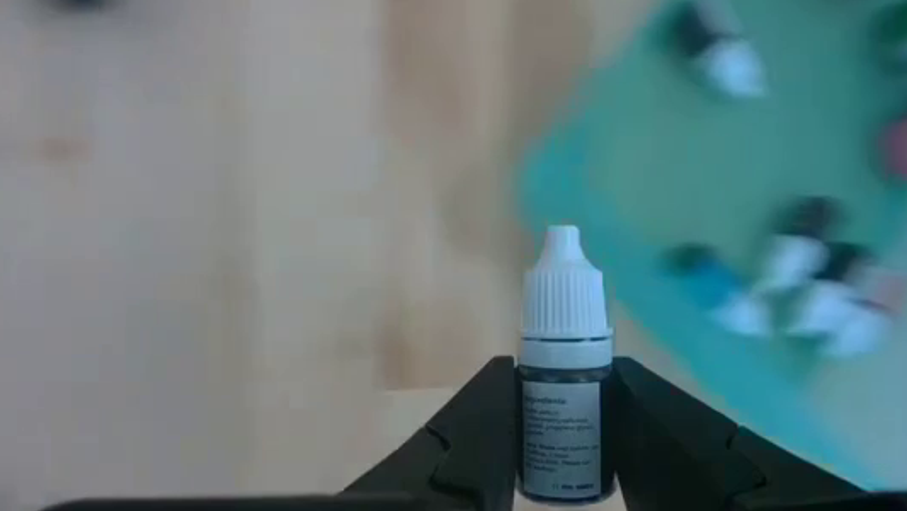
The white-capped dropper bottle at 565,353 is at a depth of 9.5 centimetres.
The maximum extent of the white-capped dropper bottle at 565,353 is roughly 4.9 centimetres.
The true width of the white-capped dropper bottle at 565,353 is 1.6 centimetres.
